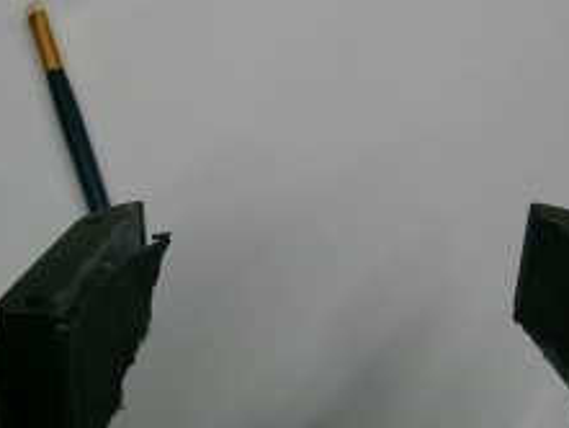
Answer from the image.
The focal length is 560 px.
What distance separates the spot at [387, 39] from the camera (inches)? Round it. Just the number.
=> 9
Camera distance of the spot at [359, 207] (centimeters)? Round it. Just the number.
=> 19
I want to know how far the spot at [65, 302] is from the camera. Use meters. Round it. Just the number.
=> 0.07
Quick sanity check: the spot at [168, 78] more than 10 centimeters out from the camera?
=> Yes.
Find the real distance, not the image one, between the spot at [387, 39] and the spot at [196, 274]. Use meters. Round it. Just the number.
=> 0.13
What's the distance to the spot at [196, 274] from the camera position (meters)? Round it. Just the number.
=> 0.17
